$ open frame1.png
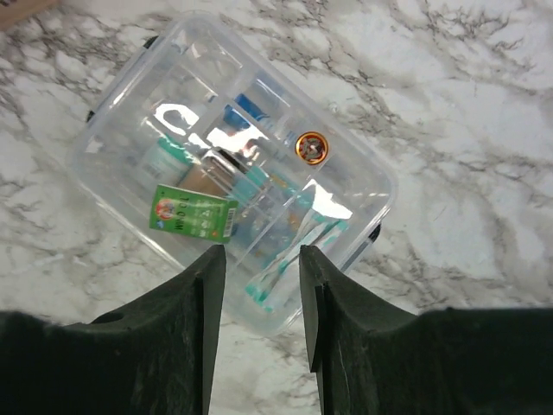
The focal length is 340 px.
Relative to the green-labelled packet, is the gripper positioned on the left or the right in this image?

Right

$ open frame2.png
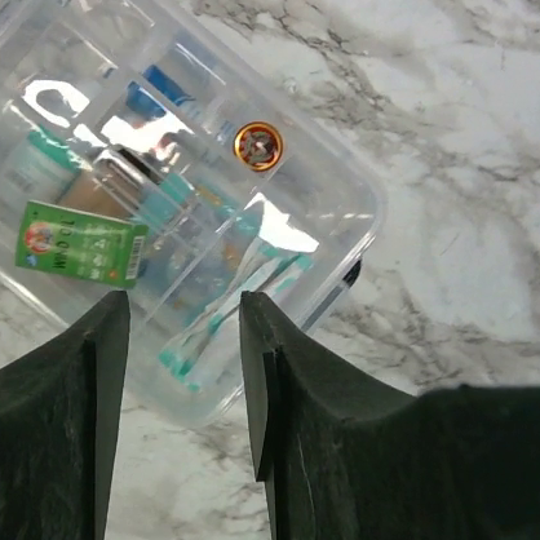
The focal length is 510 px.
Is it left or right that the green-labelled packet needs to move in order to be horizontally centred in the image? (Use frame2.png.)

Right

